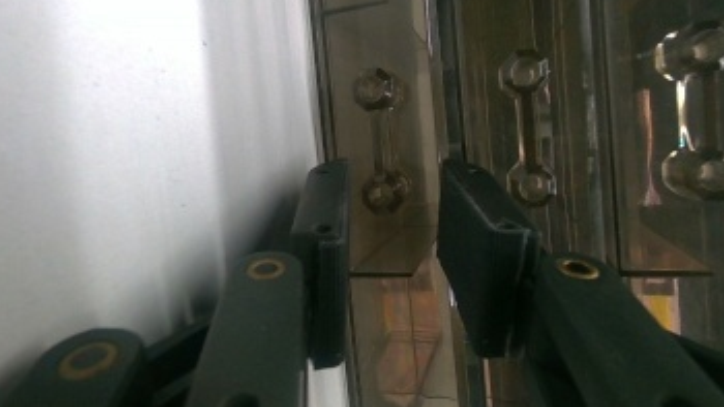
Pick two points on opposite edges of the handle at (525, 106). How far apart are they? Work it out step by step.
Real size ≈ 3.7 cm
Opposite edges: (522, 50), (532, 204)
Size in pixels = √((532 - 522)² + (204 - 50)²) = 154 px
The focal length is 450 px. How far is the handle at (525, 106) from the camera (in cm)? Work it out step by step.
Distance = focal length · real size / size in pixels = 450 · 3.7 / 154 = 10.8 cm
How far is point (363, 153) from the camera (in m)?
0.10
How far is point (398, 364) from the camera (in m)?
0.11
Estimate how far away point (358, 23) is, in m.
0.12
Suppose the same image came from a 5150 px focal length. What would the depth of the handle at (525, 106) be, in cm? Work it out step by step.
Distance = focal length · real size / size in pixels = 5150 · 3.7 / 154 = 123.7 cm
